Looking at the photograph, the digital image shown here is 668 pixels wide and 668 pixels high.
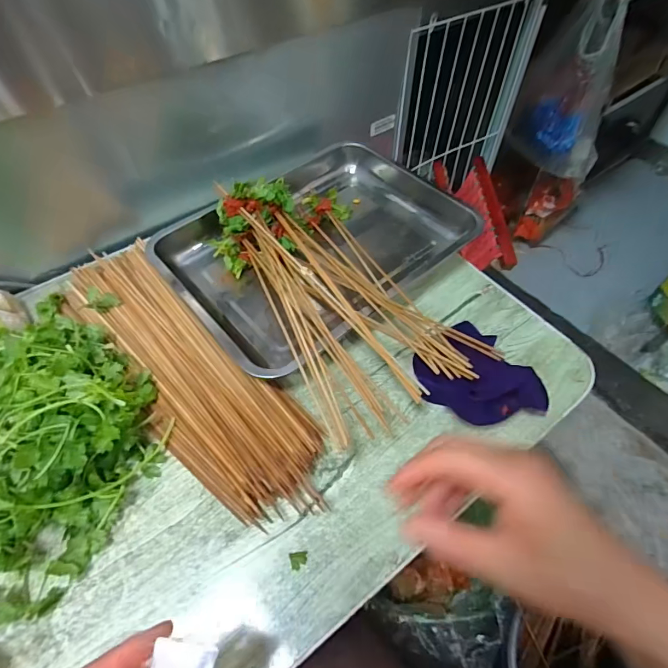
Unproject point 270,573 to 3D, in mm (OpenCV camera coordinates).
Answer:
(-56, 212, 378)

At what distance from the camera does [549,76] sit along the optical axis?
1283mm

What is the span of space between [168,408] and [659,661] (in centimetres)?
43.0

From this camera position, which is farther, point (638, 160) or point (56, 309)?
point (638, 160)

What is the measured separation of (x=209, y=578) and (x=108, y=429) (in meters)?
0.163

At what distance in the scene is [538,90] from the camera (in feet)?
4.354

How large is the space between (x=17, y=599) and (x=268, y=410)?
0.849 feet

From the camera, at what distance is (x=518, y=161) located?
5.403ft

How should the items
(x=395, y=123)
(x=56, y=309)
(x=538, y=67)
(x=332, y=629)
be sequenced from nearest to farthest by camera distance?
(x=332, y=629) → (x=56, y=309) → (x=395, y=123) → (x=538, y=67)

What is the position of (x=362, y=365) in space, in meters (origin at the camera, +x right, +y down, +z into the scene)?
(0.034, 0.037, 0.494)

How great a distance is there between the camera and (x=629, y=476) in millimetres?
983

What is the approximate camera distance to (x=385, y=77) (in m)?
0.727

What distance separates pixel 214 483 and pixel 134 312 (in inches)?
9.70

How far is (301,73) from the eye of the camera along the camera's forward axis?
0.619m

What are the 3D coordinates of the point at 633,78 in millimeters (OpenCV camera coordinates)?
(945, -805, 1283)

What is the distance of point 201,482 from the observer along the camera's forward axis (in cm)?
41.8

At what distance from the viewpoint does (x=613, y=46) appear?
1.149 metres

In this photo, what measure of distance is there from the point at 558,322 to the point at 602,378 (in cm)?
19.0

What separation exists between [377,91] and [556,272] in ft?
4.191

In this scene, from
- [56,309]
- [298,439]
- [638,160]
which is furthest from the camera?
[638,160]

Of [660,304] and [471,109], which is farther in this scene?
[660,304]

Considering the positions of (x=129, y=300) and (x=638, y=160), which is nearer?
(x=129, y=300)

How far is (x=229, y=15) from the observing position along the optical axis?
68.15 inches
